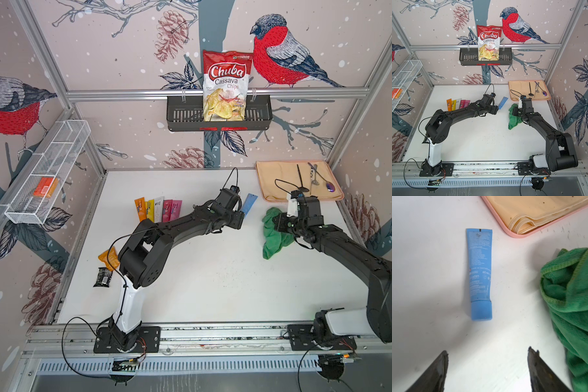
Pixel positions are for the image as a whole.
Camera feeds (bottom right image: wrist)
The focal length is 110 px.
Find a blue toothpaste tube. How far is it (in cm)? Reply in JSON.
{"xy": [480, 272], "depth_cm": 15.6}
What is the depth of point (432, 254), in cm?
17.4
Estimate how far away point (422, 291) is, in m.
0.157
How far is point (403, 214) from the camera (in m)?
0.183
